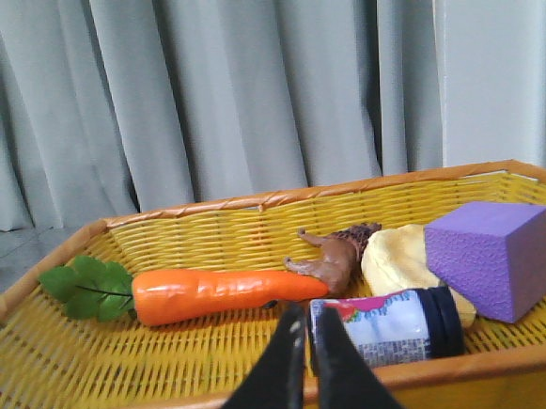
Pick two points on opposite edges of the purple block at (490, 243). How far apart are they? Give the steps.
Real span ≈ 8.1 cm
Edges: (490, 202), (490, 317)
Span in the image = 317 − 202 = 115 px
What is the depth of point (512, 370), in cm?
16.1
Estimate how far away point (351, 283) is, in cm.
37.2
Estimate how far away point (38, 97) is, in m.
0.579
